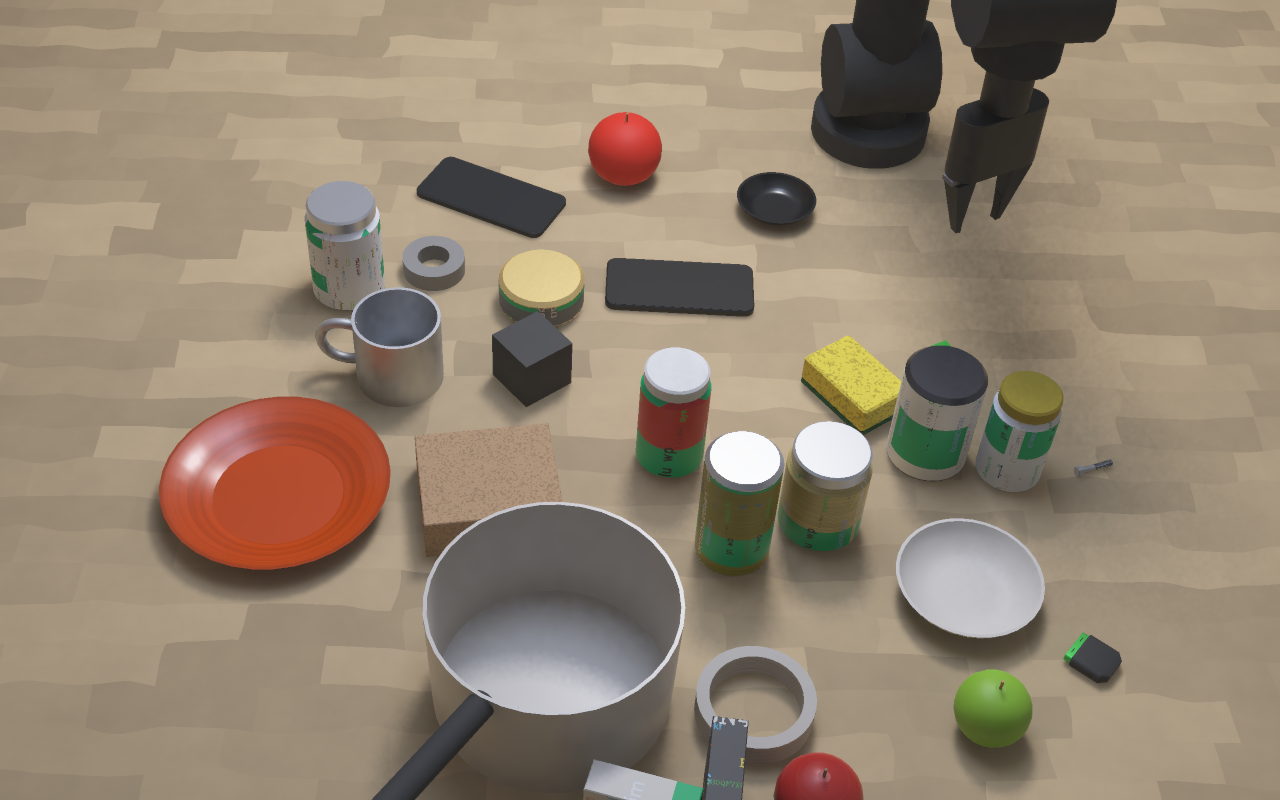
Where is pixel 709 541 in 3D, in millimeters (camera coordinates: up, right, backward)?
(-120, 59, -1396)

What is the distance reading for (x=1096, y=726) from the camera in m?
1.334

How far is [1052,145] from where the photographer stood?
186.7cm

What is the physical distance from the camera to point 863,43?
1.744 metres

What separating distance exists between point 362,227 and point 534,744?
1.868 ft

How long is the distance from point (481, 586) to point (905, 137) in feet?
2.496

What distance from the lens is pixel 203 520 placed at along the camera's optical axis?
142.1 centimetres

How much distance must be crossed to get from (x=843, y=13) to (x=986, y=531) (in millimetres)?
838

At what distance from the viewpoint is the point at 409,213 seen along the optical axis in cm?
172.8

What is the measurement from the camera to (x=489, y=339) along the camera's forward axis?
1605 mm

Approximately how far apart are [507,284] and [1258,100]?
3.150 feet

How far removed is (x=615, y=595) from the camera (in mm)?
1377

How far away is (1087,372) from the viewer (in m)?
1.616

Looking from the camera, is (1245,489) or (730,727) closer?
(730,727)

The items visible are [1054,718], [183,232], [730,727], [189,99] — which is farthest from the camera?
[189,99]

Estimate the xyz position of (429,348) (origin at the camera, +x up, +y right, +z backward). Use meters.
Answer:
(0.047, -0.193, -1.504)
